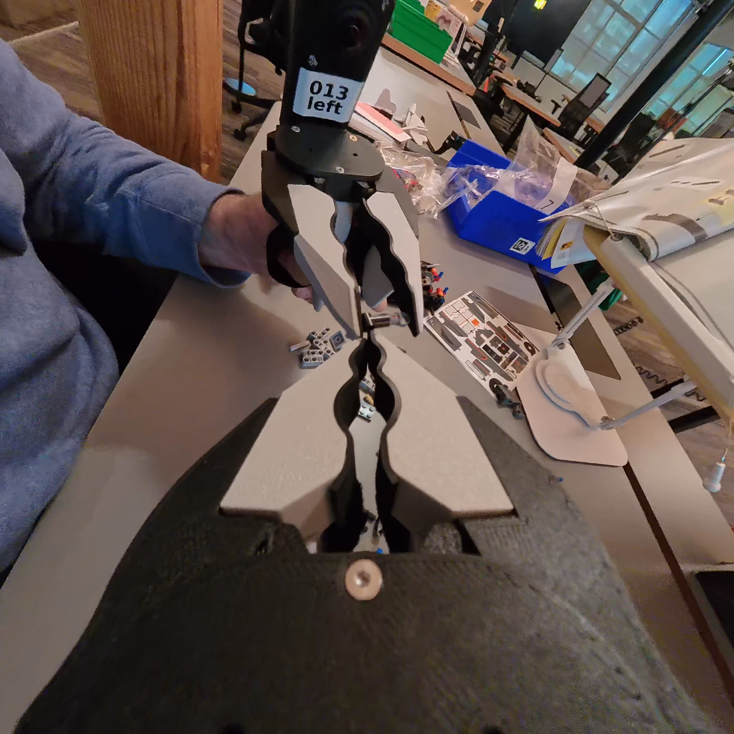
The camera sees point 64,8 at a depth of 78.8 inches.
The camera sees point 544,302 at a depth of 23.5 inches.
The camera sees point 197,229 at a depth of 10.3 inches.
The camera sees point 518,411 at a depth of 15.3 inches.
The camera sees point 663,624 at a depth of 12.1 inches.
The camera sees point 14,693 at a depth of 5.9 inches.
